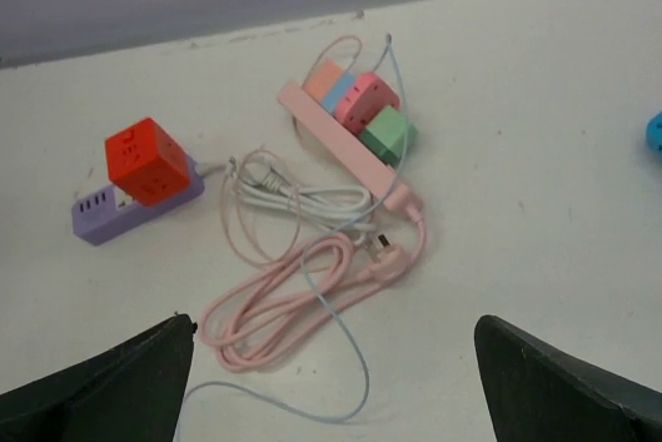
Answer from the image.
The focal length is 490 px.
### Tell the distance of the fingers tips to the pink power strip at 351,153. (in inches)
13.7 in

